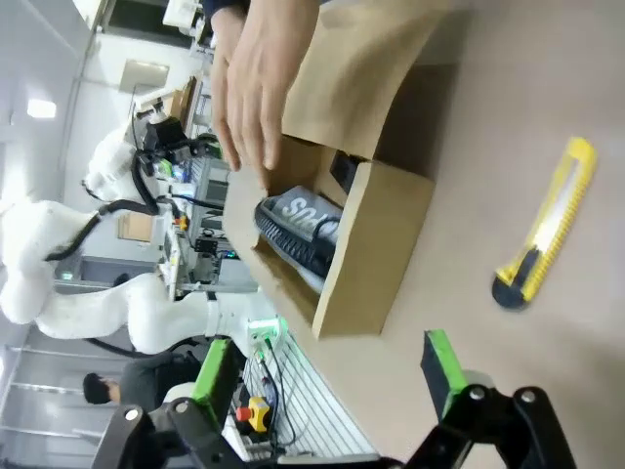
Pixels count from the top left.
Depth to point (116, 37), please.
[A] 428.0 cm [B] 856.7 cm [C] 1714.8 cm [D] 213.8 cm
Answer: A
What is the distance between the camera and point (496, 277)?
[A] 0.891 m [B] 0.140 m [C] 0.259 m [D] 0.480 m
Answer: C
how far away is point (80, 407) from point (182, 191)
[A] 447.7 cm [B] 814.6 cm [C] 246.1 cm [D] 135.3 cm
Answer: C
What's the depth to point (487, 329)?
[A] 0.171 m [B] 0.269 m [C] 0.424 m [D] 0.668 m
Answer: B
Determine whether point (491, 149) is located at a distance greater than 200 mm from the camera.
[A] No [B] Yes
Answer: B
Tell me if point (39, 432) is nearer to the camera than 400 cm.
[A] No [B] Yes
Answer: B
